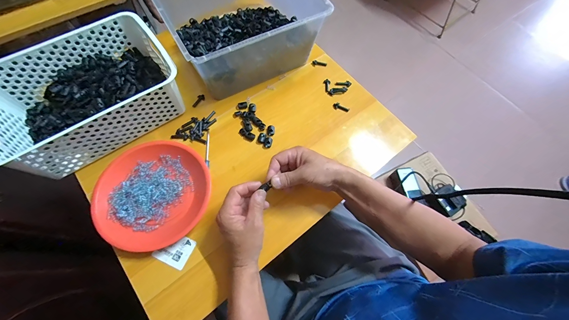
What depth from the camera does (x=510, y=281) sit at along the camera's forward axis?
0.822 ft

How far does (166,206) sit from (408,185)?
0.648 metres

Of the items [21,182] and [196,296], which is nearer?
[196,296]

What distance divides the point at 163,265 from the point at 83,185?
8.64 inches

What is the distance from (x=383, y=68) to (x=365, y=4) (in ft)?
1.605

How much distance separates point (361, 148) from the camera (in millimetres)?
531

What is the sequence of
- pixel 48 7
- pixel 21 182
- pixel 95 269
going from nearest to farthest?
pixel 21 182 < pixel 95 269 < pixel 48 7

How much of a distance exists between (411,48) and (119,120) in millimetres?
1656

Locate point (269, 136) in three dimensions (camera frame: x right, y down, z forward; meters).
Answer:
(-0.031, -0.048, 0.504)

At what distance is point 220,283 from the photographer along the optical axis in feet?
1.312

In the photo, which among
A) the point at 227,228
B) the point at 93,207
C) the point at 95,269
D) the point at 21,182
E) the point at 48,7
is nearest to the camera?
the point at 227,228

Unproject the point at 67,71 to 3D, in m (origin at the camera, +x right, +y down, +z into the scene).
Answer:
(-0.426, -0.173, 0.477)

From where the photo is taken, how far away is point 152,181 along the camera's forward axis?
44.2 centimetres

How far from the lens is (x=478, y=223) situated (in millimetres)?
730

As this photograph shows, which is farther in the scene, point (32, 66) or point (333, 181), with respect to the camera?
point (32, 66)

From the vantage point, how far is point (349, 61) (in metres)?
1.928

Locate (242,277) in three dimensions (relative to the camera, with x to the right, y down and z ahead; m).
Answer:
(-0.062, 0.171, 0.355)

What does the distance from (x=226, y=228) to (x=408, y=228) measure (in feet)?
0.928

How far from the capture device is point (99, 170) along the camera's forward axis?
1.531 feet

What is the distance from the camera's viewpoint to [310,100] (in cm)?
55.7

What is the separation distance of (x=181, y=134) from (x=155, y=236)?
0.199 metres

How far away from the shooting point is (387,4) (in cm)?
142.3

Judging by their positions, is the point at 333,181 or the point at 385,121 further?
the point at 385,121
